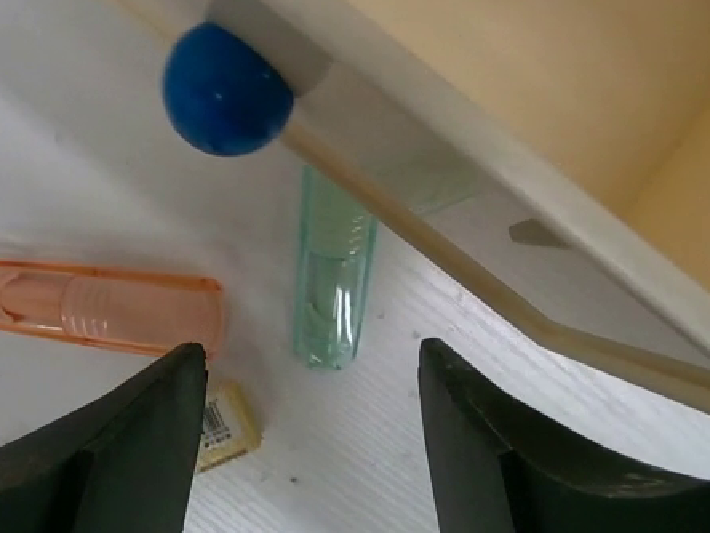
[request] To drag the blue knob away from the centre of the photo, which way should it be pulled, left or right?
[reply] left
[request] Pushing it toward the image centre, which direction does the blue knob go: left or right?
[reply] right
